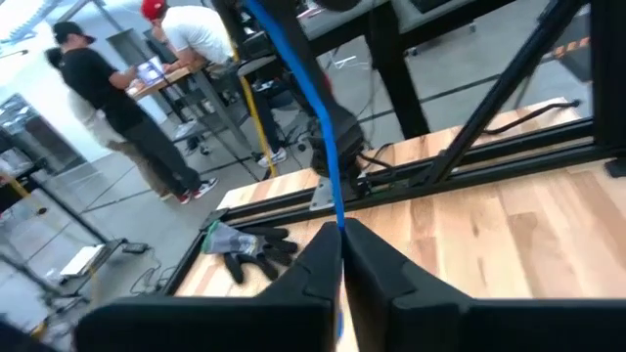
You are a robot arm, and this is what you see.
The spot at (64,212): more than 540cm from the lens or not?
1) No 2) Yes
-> 1)
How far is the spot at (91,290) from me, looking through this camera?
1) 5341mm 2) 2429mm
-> 2)
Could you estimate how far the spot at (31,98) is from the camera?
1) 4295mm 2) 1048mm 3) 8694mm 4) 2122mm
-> 1)
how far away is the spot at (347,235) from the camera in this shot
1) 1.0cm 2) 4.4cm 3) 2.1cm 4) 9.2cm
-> 4)
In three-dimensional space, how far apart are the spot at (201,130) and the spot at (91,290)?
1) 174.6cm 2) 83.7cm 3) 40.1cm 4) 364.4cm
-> 1)
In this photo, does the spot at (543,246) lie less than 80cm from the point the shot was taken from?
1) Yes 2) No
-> 1)
